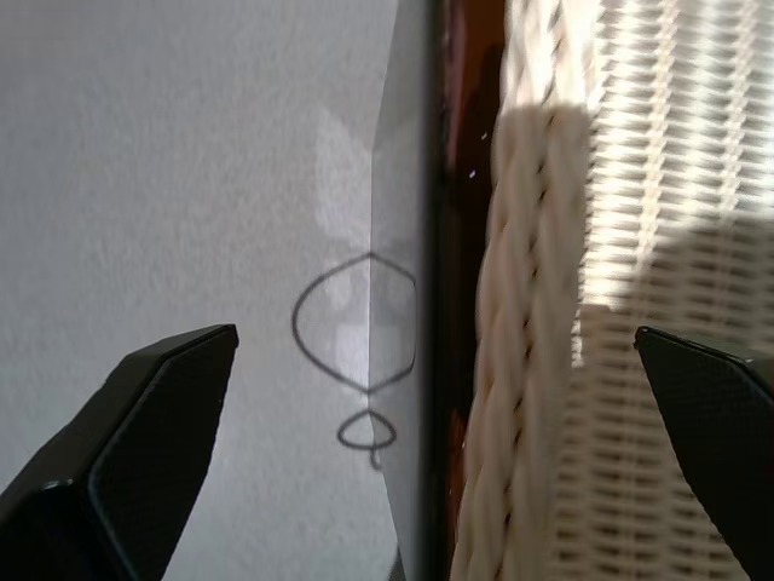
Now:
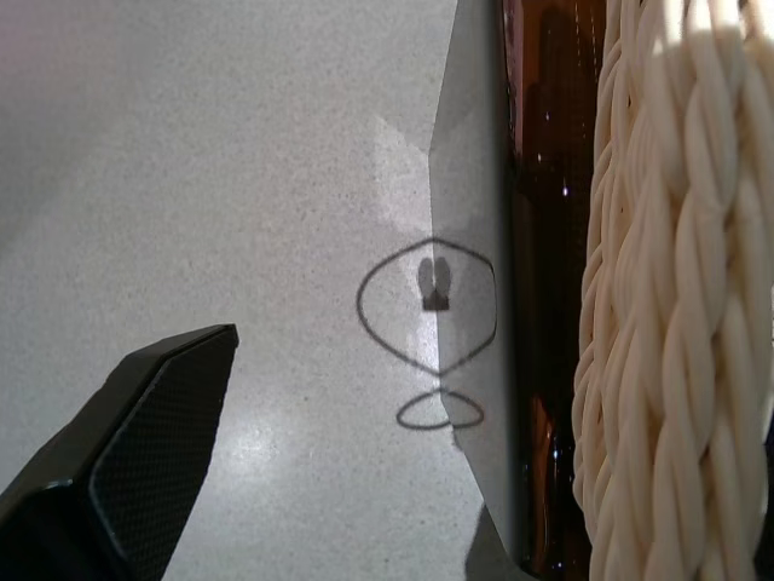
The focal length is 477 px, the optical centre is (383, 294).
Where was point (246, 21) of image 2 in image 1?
out of view
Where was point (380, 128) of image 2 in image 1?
[323, 120]
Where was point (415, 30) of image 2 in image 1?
[367, 22]
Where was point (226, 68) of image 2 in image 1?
[161, 37]
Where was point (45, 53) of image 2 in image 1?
out of view
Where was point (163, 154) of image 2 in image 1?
[82, 124]
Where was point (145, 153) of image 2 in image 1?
[61, 120]
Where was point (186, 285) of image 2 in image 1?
[98, 270]
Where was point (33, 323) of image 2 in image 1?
out of view
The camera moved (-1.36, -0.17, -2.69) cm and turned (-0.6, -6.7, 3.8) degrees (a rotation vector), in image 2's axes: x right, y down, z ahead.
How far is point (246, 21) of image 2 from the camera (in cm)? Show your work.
Match in image 1: out of view, so can't triangulate
Depth by eye ≈ 57.2 cm
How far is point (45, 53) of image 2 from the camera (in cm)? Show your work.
Match in image 1: out of view, so can't triangulate
Depth by eye ≈ 64.9 cm
